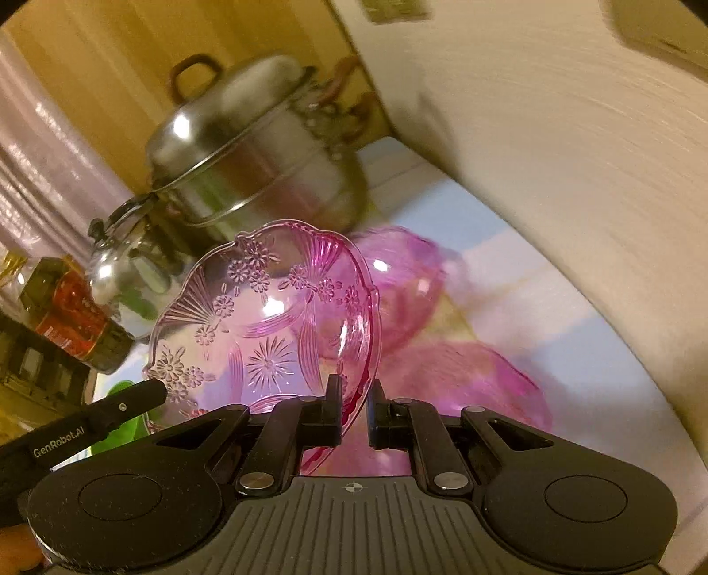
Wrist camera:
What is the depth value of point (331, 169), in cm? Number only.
39.1
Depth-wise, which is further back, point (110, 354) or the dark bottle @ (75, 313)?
point (110, 354)
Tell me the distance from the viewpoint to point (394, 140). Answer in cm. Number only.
59.4
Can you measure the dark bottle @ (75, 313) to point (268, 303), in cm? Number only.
57.1
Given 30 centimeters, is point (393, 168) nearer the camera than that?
no
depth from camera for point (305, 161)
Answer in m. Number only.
0.363
